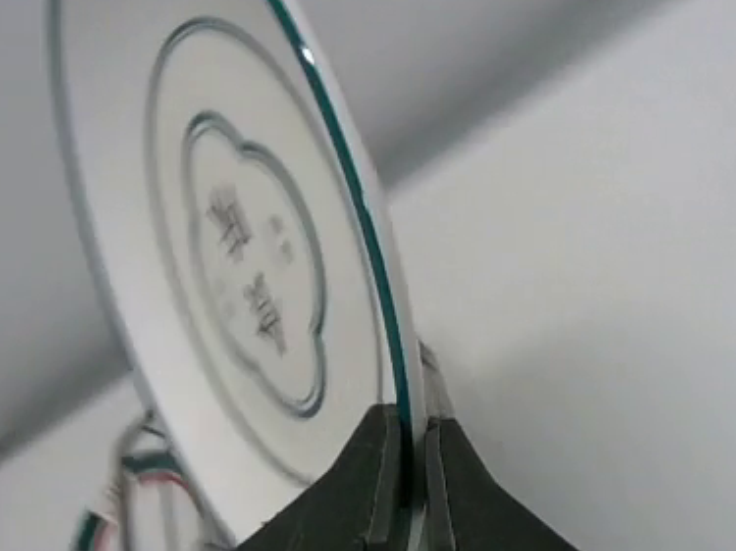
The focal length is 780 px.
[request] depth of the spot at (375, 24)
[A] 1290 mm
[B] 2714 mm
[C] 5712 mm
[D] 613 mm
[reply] D
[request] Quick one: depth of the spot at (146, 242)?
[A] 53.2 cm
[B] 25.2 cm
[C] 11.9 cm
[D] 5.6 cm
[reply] B
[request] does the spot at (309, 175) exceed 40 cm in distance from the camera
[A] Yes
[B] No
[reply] B
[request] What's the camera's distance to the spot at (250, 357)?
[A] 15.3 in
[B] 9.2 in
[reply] B
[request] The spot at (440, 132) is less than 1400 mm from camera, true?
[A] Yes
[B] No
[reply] A
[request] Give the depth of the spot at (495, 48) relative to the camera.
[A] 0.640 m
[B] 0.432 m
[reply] A
